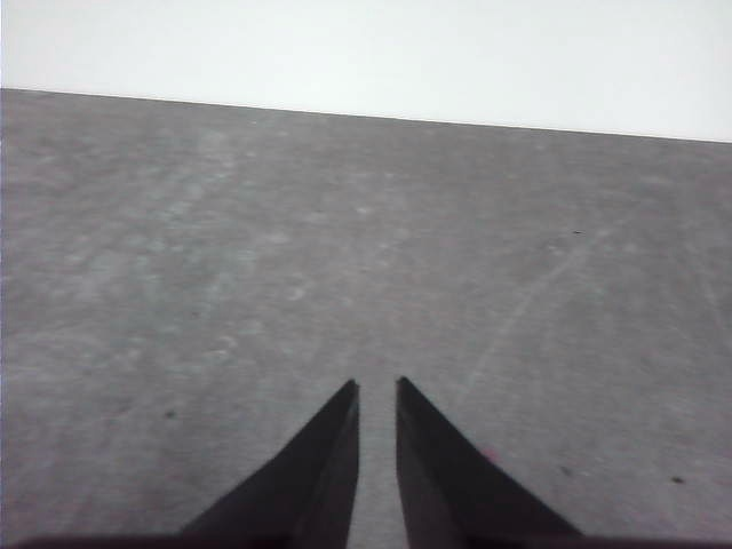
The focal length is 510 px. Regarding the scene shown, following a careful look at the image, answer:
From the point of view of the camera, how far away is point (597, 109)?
25.64 inches

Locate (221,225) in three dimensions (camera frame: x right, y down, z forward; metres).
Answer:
(-0.129, -0.039, 0.433)

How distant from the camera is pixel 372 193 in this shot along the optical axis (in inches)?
19.74

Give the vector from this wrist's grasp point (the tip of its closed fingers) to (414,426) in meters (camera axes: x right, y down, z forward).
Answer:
(0.006, -0.001, -0.026)

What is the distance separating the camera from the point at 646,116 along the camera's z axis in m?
0.65

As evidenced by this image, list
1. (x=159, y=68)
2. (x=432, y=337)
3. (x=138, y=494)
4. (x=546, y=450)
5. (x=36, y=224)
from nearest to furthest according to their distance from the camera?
(x=138, y=494) < (x=546, y=450) < (x=432, y=337) < (x=36, y=224) < (x=159, y=68)

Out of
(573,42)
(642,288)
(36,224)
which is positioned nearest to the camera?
(642,288)

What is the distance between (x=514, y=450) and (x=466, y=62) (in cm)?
51.9

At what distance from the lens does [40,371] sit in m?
0.28

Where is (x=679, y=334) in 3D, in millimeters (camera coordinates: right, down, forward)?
(201, 41, 342)

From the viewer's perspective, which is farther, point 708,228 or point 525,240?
point 708,228

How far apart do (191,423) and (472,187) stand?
0.37 metres

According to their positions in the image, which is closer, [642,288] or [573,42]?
[642,288]

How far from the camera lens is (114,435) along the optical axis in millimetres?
251

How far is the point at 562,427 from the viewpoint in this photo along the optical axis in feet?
0.89

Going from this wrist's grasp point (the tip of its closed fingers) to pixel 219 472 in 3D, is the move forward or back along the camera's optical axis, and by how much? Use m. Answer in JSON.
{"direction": "forward", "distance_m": 0.115}

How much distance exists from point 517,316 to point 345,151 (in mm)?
324

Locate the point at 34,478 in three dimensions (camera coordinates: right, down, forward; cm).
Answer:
(-15.1, 9.2, 22.9)

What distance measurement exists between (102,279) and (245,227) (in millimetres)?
117

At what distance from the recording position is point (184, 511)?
22.1cm

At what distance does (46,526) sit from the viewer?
211 mm

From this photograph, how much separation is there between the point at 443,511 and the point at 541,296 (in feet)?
1.04

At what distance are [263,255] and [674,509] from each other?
0.30 meters

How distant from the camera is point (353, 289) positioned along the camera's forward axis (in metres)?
0.37

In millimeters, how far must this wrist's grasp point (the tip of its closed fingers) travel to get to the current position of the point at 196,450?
161

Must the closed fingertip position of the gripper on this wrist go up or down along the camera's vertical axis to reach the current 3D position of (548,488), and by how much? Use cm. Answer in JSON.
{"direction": "down", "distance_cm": 7.1}

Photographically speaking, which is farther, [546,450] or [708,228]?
[708,228]
